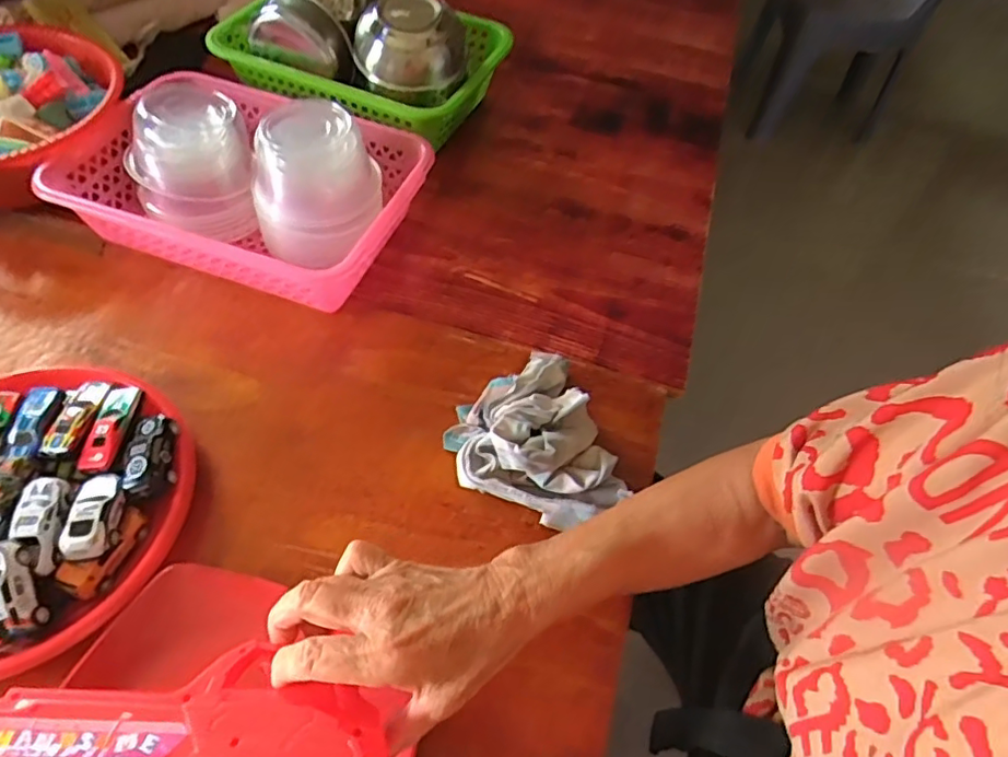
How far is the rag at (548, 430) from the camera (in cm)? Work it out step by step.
Edges: (491, 380), (571, 527)
True size ≈ 13.1 cm
Size in pixels = √((571 − 491)² + (527 − 380)²) = 167 px
Focal length ≈ 630 px
Distance from the camera = focal length × true size ÷ size in pixels = 630 × 13.1 ÷ 167 = 49.4 cm
